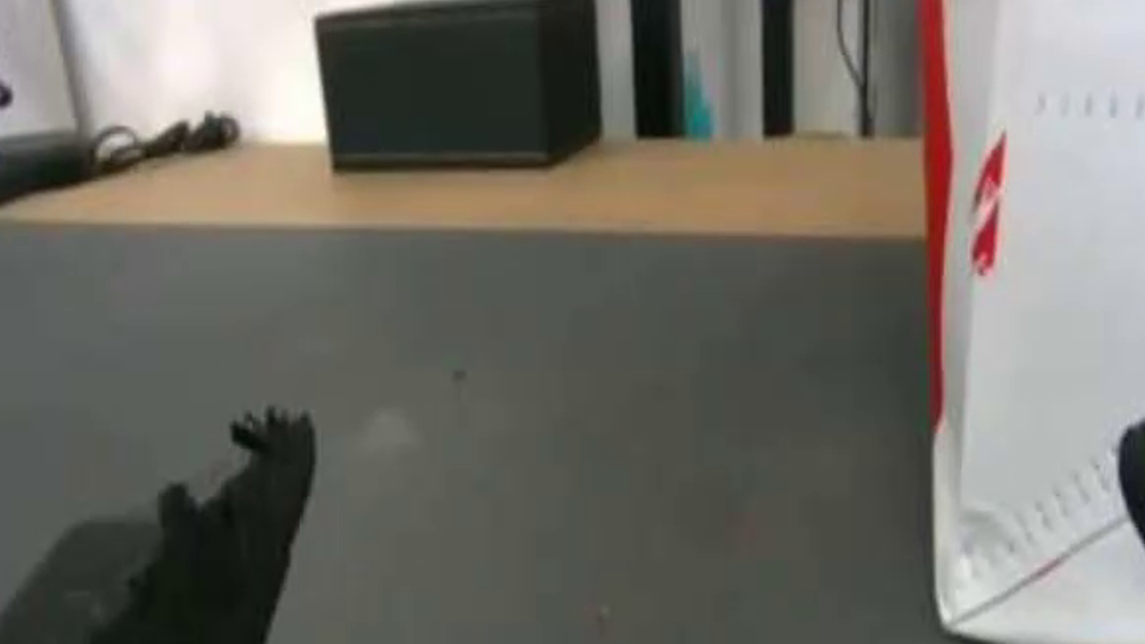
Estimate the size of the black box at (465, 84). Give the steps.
Actual size: about 22.9 cm
Edge pixels: (324, 95), (597, 74)
Size in the image = sqrt((597 - 324)^2 + (95 - 74)^2) = 274 px
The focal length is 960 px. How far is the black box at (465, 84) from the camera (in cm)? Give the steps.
Depth = focal length * actual size / size in the image = 960 * 22.9 / 274 = 80.2 cm
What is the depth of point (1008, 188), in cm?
21.1
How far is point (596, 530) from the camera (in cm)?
31.8
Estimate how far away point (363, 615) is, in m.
0.288
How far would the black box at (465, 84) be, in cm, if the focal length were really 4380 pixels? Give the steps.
Depth = focal length * actual size / size in the image = 4380 * 22.9 / 274 = 366.1 cm
